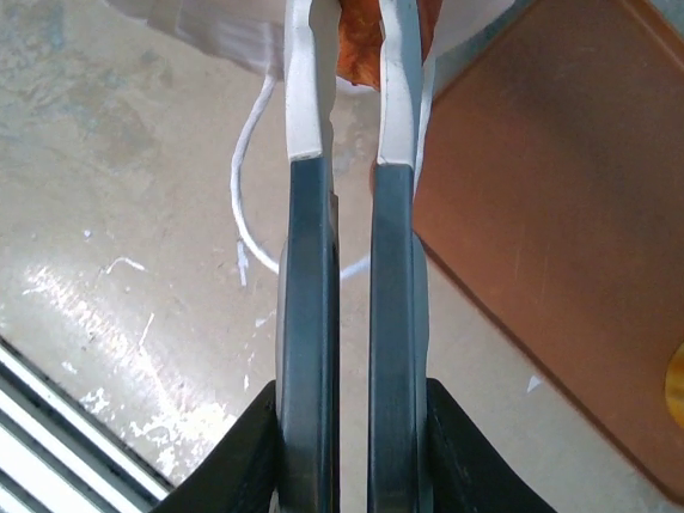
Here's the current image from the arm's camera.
From the lens, the surface at (60, 488) is about 33.3 centimetres away.
Comparing the surface at (549, 484) with the surface at (407, 122), the object at greater depth is the surface at (549, 484).
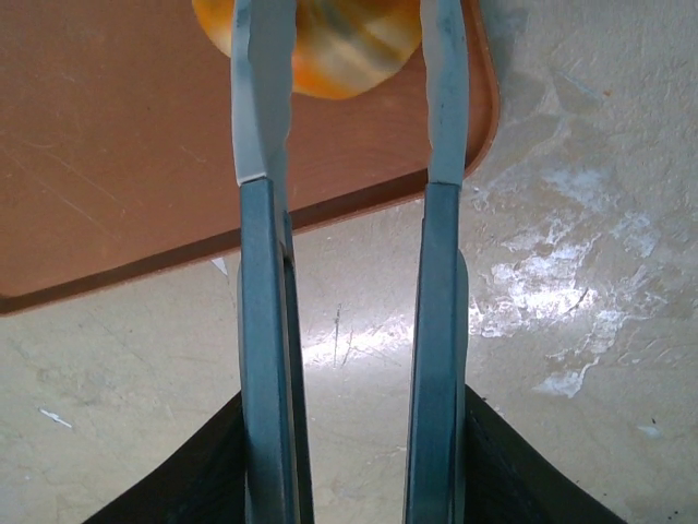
From the lens, the surface at (202, 397) is about 29.4 centimetres away.
Comparing the surface at (254, 505) with the surface at (650, 370), the object at greater depth is the surface at (650, 370).
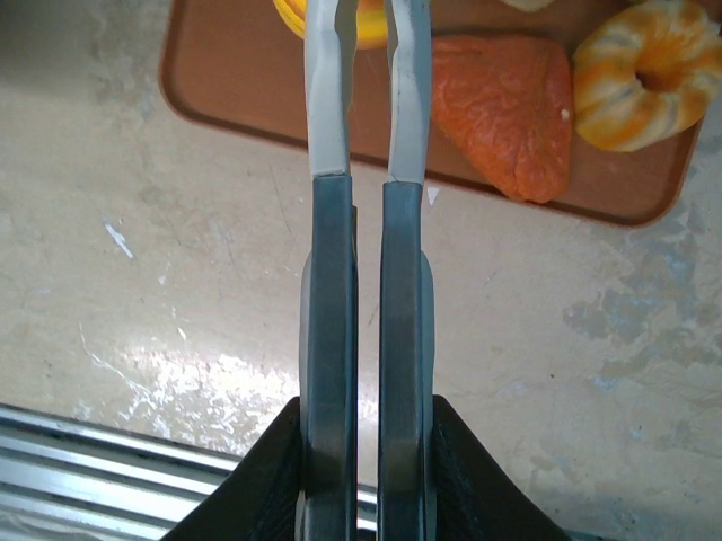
From the lens, the surface at (654, 145) is about 31.5 centimetres away.
